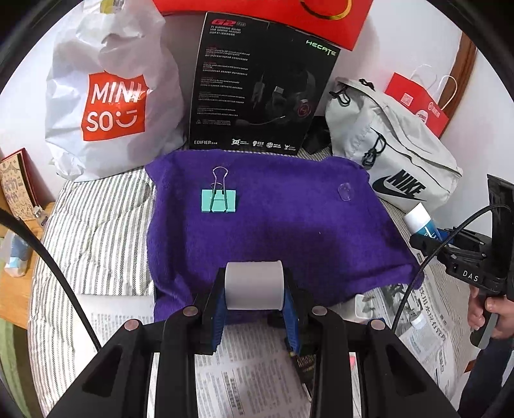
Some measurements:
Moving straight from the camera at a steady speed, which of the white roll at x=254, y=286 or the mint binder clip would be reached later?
the mint binder clip

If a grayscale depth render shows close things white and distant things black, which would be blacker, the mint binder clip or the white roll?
the mint binder clip

